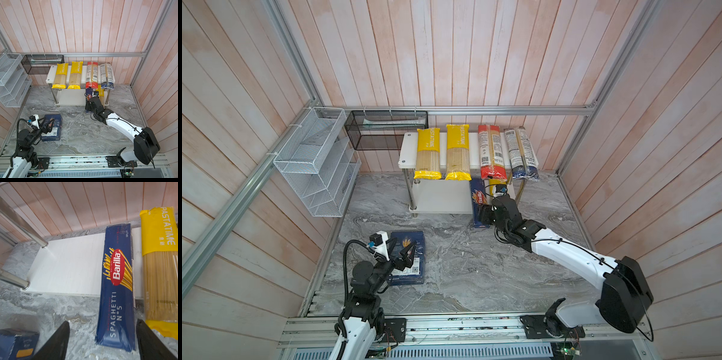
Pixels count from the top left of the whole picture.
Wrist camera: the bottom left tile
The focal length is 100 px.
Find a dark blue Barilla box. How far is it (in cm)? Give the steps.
Pixel: (117, 282)
Edge pixels: (113, 225), (115, 347)
Size in pixels = √((115 - 113)² + (347 - 225)²) = 122 px
Real size ≈ 27.1 cm
Distance = focal length × real size / size in pixels = 100 × 27.1 / 122 = 22.2 cm
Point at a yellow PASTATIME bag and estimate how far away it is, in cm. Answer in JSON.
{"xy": [166, 274], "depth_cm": 19.3}
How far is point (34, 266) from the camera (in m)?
0.365
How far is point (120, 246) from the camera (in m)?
0.244
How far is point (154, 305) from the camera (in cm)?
17.8
